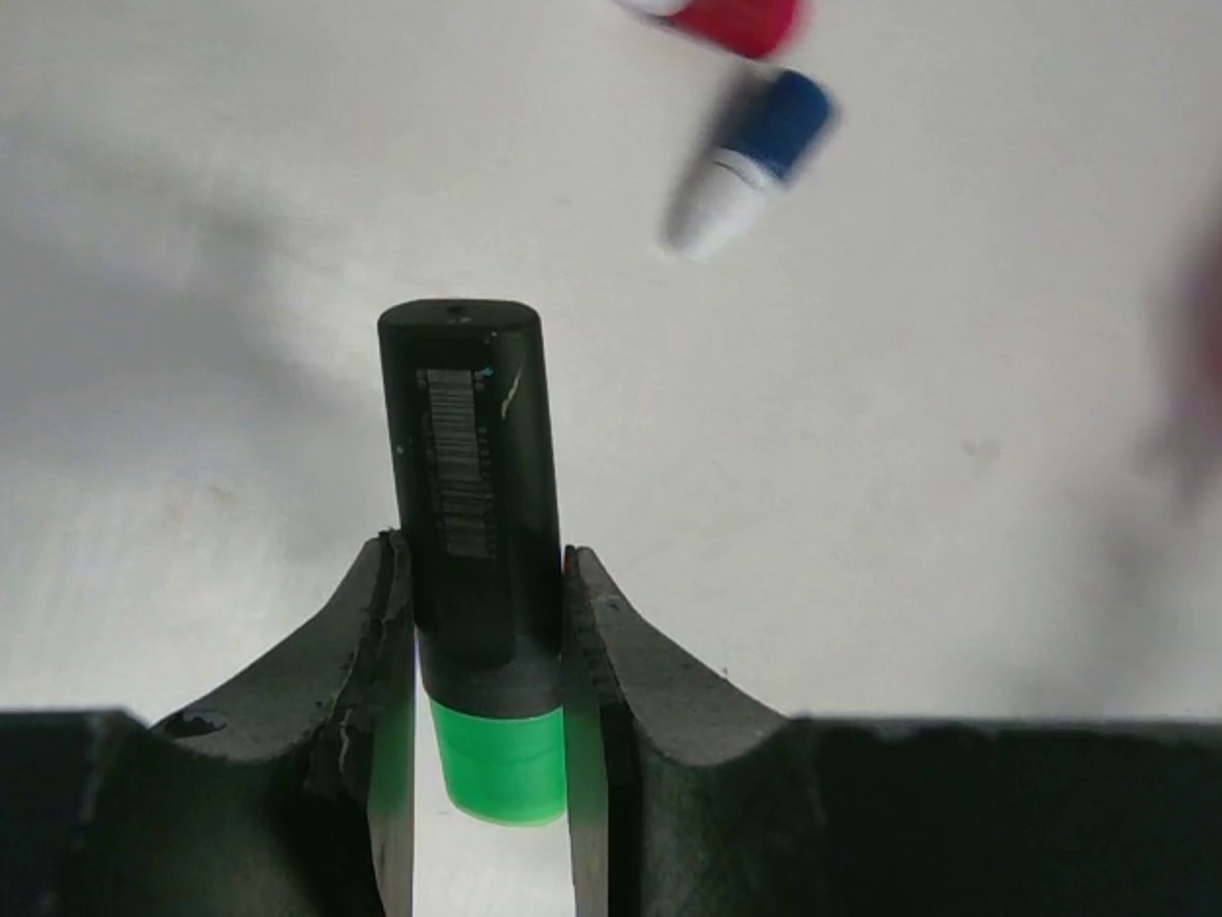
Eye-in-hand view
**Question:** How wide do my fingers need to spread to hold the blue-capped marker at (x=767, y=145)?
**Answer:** 1.7 cm

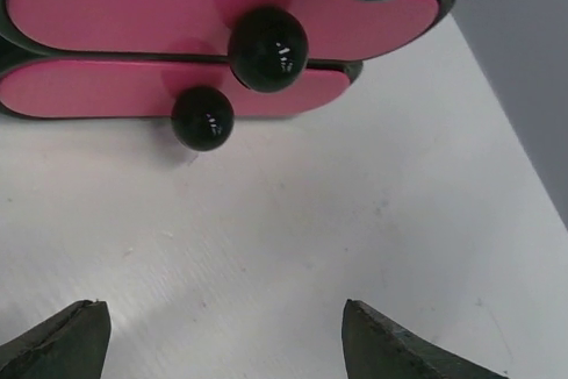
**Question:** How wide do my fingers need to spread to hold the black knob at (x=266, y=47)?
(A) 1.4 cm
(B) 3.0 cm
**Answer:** B

